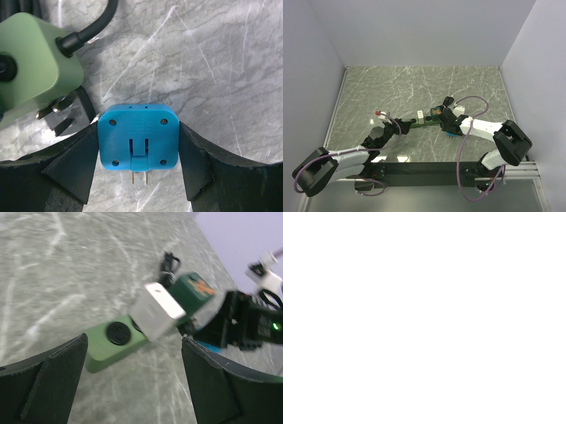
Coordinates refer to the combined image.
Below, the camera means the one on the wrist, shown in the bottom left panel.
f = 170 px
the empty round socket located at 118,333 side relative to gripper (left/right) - Left.
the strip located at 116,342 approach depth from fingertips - 3.2cm.
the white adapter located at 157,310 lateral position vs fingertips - Right: 2.5cm.
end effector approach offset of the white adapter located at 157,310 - 6.1cm.
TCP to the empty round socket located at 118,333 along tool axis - 4.7cm.
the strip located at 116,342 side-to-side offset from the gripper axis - Left: 2.5cm.
